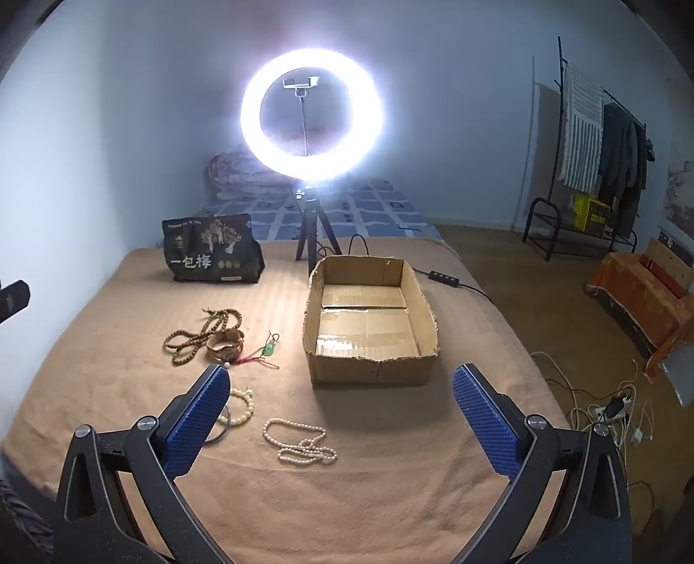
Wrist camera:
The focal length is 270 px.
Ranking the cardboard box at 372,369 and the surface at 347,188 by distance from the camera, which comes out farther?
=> the surface at 347,188
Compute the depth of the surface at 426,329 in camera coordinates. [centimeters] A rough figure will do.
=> approximately 37 centimeters
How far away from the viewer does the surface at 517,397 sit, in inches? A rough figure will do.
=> approximately 12 inches
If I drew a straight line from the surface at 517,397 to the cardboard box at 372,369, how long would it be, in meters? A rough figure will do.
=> approximately 0.23 meters
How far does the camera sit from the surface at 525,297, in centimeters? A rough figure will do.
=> approximately 108 centimeters
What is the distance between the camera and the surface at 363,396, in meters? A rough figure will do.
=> approximately 0.32 meters
